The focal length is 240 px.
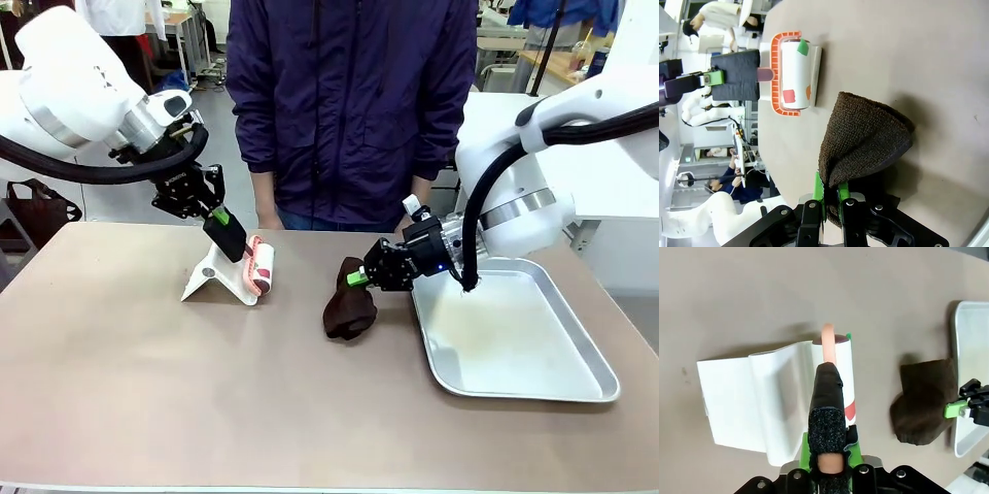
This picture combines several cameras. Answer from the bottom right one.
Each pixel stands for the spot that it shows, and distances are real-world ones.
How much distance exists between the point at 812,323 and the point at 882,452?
0.828 feet

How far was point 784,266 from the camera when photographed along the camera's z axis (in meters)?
0.277

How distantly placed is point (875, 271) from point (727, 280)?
0.220 m

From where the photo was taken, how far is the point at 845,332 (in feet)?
1.081

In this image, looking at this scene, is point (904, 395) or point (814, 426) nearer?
point (814, 426)

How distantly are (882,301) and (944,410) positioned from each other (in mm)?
194

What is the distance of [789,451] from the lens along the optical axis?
21.4 centimetres

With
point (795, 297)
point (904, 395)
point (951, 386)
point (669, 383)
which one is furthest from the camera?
point (904, 395)

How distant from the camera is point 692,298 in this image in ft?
0.758

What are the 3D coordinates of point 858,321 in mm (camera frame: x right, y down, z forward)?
(50, -69, 338)

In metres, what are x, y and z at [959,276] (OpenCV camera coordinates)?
(0.311, -0.210, 0.456)

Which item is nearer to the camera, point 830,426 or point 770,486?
point 770,486

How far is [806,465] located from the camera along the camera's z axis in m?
0.114

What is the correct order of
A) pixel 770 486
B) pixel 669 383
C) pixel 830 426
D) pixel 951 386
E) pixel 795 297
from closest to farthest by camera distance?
pixel 770 486
pixel 830 426
pixel 669 383
pixel 795 297
pixel 951 386

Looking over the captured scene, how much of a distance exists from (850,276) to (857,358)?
11.9 cm

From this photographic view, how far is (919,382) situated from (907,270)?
0.193m

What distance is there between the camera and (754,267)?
259mm

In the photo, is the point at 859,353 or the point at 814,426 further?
the point at 859,353

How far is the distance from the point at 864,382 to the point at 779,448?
186mm

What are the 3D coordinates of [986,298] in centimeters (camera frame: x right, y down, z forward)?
(45.2, -19.6, 53.2)

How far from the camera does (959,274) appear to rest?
458mm

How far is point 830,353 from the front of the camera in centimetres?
19.6

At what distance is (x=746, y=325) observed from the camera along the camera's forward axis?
26.6 cm
